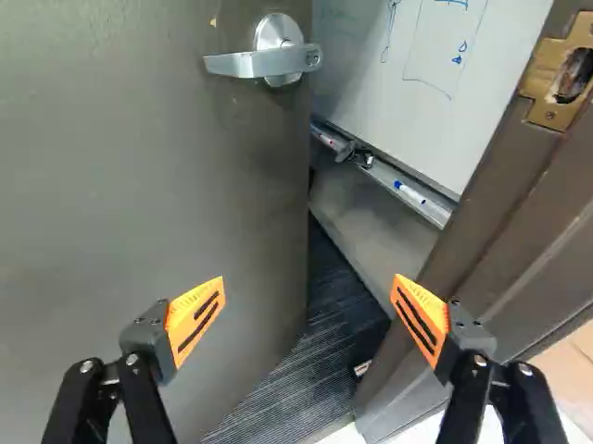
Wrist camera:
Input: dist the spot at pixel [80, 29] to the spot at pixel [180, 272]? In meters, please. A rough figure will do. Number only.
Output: 0.31
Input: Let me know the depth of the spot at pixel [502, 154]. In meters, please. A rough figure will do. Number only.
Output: 0.19
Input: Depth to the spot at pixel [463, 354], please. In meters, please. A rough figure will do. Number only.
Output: 0.11
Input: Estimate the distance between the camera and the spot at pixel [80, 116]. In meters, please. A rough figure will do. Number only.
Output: 0.20
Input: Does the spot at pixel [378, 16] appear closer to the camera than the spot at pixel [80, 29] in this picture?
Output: No.
